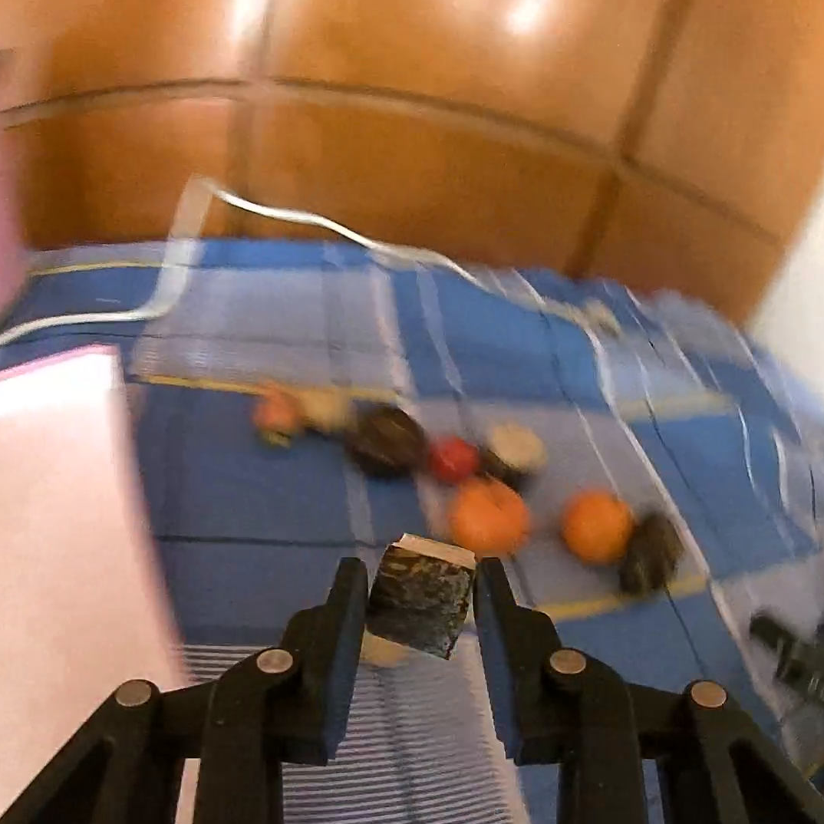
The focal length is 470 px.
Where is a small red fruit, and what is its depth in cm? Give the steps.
Position in the image: (454, 459)
Edge pixels: (429, 458), (480, 464)
Size in the image = √((480 − 429)² + (464 − 458)²) = 51 px
Actual size ≈ 2.7 cm
Distance = focal length × actual size ÷ size in the image = 470 × 2.7 ÷ 51 = 24.9 cm
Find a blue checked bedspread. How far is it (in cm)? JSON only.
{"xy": [268, 511], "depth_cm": 21.5}
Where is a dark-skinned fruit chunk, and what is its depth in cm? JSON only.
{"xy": [422, 599], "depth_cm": 11.8}
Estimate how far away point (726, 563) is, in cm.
26.0
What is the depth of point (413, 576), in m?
0.117
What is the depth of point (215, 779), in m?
0.047
